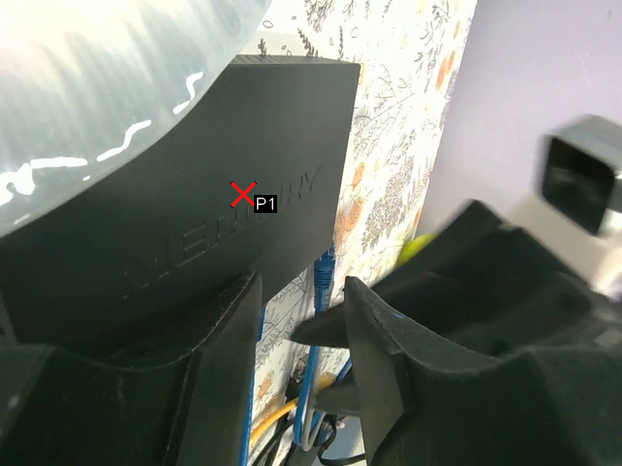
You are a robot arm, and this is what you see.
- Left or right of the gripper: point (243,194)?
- Left
